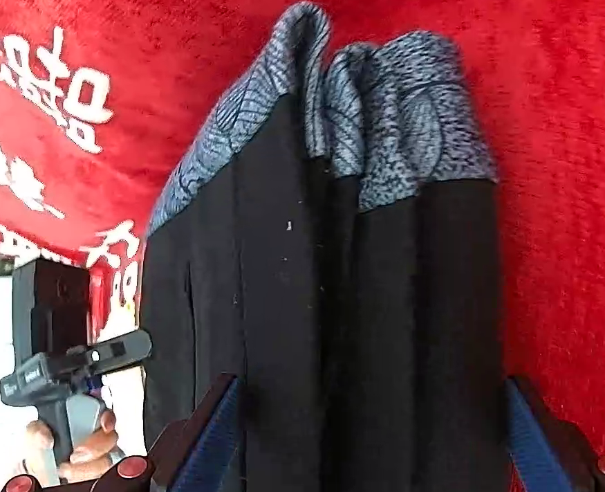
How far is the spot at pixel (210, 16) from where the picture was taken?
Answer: Roughly 20.9 centimeters from the viewpoint.
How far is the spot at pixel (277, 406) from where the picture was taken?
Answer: Roughly 11.8 centimeters from the viewpoint.
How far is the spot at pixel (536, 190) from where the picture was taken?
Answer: Roughly 12.1 centimeters from the viewpoint.
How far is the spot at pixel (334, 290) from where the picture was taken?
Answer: Roughly 12.6 centimeters from the viewpoint.
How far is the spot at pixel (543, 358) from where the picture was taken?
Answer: Roughly 11.2 centimeters from the viewpoint.
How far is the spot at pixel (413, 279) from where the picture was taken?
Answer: Roughly 11.7 centimeters from the viewpoint.
